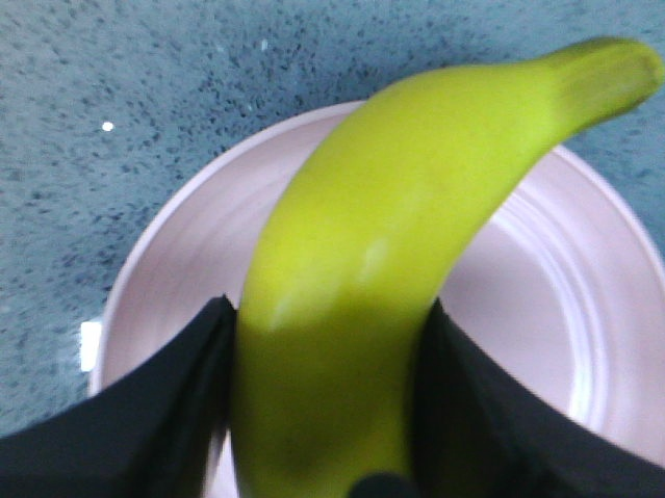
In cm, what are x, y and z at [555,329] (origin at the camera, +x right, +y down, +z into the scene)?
(8.4, 3.0, 19.5)

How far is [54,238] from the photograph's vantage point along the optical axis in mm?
183

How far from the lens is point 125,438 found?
0.218 feet

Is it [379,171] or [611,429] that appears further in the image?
[611,429]

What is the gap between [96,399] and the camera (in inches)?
3.01

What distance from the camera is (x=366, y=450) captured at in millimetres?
103

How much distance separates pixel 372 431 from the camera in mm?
103

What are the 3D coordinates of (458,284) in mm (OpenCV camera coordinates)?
(47, 13, 193)

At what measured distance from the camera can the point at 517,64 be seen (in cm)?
11.0

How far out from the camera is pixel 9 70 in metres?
0.178

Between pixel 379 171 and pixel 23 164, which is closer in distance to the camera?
pixel 379 171

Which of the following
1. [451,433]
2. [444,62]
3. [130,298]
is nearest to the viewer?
[451,433]

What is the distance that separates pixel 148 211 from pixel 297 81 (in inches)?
2.82

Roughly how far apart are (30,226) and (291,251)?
0.427 feet

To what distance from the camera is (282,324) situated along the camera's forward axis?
3.85 inches

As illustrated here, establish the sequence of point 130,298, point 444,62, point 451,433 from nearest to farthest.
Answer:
point 451,433 < point 130,298 < point 444,62

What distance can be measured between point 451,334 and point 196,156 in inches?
4.76

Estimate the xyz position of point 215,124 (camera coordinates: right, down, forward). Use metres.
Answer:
(-0.042, -0.045, 0.184)

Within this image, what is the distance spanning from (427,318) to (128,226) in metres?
0.122

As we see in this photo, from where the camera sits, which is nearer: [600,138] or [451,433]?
[451,433]

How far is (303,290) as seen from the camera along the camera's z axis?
0.316 feet

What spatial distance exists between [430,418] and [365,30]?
14.0 cm

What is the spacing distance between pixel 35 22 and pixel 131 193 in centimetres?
6.8
